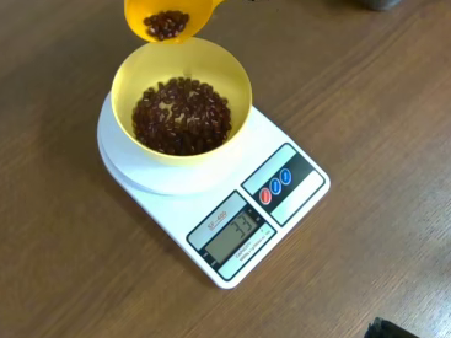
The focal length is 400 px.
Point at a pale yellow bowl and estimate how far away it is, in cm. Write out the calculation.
Location: (196, 59)
Edge pixels: (114, 110), (250, 94)
Size in the image = √((250 - 114)² + (110 - 94)²) = 137 px
True size ≈ 12.0 cm
Distance from the camera = focal length × true size / size in the image = 400 × 12.0 / 137 = 35.0 cm
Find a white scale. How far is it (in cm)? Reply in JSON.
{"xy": [227, 209], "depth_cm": 37.3}
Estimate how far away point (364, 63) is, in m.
0.457
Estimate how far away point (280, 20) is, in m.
0.476
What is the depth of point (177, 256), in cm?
38.0
